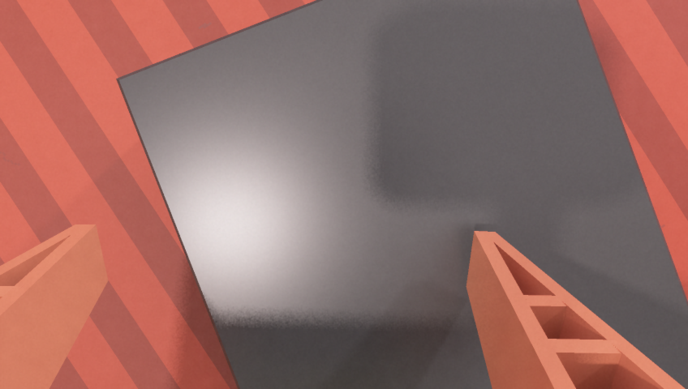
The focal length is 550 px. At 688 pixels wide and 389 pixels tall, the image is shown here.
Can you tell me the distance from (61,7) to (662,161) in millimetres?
185

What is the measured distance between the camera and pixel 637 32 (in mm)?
161

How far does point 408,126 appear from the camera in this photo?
11.9 cm

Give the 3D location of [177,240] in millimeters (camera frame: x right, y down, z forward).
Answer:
(-50, 14, 166)

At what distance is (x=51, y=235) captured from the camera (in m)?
0.167

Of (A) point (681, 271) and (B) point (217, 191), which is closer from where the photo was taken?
(B) point (217, 191)

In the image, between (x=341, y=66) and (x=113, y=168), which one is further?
(x=113, y=168)

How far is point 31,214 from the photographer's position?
16.6 cm

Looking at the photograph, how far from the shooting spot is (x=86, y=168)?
166mm

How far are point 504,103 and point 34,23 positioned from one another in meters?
0.139

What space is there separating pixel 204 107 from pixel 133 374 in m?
0.095

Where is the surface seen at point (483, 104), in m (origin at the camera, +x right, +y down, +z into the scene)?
(0.030, -0.019, 0.119)

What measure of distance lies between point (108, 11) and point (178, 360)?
4.21 inches

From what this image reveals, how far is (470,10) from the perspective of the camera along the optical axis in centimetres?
11.8

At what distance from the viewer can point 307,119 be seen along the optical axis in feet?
0.392

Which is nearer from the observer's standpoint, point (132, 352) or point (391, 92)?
point (391, 92)

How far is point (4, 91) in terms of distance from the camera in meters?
0.165
